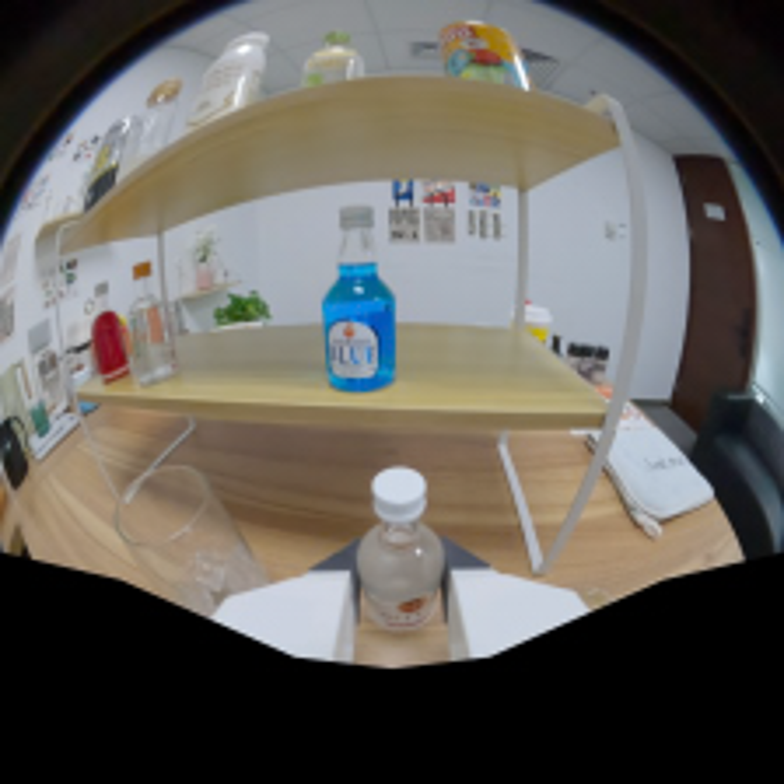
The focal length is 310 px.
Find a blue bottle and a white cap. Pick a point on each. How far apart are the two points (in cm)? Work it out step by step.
Blue bottle: at (358, 313), depth ≈ 14.5 cm
White cap: at (397, 495), depth ≈ 8.8 cm
Difference across the image ≈ 7.2 cm
Depth difference = 14.5 - 8.8 = 5.7 cm
Straight-line distance = √(difference across the image² + depth difference²) = √(7.2² + 5.7²) = 9.2 cm
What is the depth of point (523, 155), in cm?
15.1
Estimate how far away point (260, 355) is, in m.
0.237
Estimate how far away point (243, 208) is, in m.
1.525
